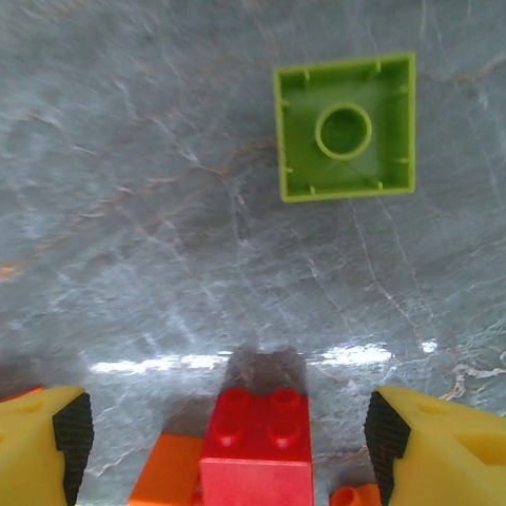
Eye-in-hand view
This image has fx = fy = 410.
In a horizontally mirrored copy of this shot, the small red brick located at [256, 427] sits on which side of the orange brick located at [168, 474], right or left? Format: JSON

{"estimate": "left"}

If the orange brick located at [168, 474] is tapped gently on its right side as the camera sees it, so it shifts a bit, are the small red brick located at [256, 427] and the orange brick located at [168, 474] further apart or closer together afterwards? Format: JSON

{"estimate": "further apart"}

